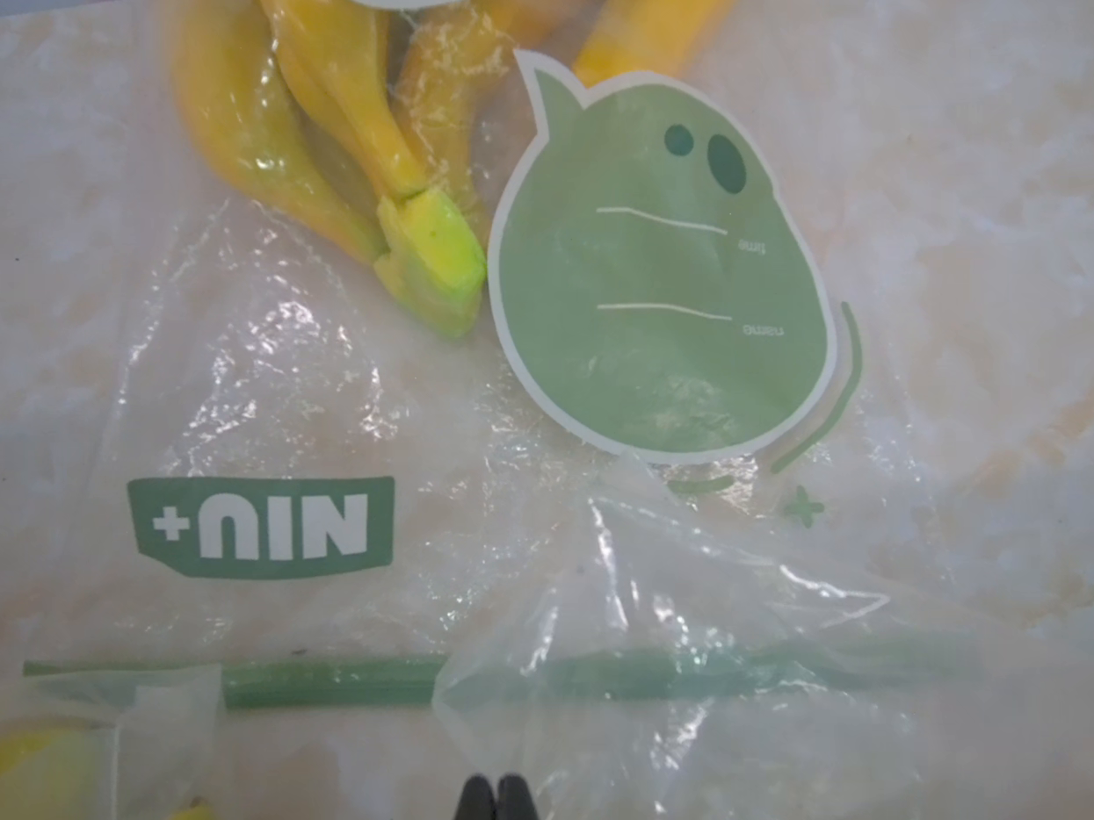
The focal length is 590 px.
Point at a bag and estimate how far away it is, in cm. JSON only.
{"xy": [368, 413], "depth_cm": 19.0}
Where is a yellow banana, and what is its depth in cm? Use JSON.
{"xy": [661, 14], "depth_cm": 18.2}
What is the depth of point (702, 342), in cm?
17.5
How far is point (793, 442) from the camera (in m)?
0.185
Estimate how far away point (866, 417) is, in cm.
18.8
